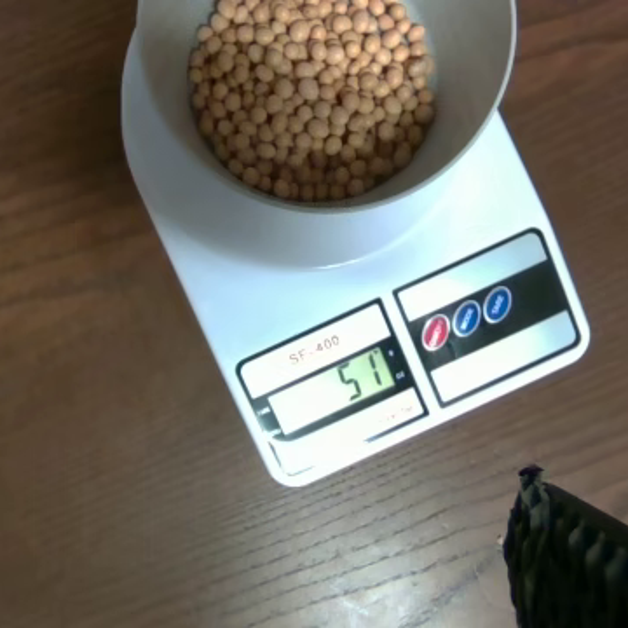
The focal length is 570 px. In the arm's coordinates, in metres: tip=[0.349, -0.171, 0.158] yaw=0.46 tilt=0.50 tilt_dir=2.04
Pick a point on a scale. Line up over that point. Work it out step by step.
Scale: at (368, 346)
Going straight down, the gripper lands at: (247, 411)
Gap right in the picture ~ 0.052 m
Gap up in the picture ~ 0.028 m
Picture right, in the arm's axes = (cos(yaw), sin(yaw)) = (cos(0.46), sin(0.46)) = (0.896, 0.444)
Picture up, in the arm's axes = (-sin(yaw), cos(yaw)) = (-0.444, 0.896)
Move = gap right * picture right + gap up * picture up = 0.052 * (0.896, 0.444) + 0.028 * (-0.444, 0.896) = (0.034, 0.048) m
Goal = tip + move = (0.349, -0.171) + (0.034, 0.048) = (0.383, -0.123) m
Distance to move = sqrt(0.034**2 + 0.048**2) = 0.059 m
Lined up before moving (within 0.02 m)? 0.059 >= 0.02, so no
